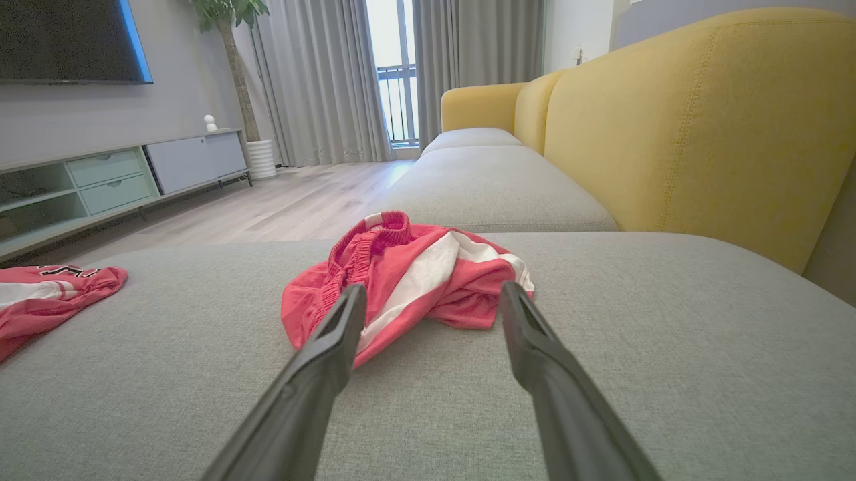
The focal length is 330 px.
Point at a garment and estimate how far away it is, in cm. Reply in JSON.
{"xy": [401, 274], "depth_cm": 27.8}
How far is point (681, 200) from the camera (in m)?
0.560
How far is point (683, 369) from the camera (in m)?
0.230
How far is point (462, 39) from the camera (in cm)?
324.1
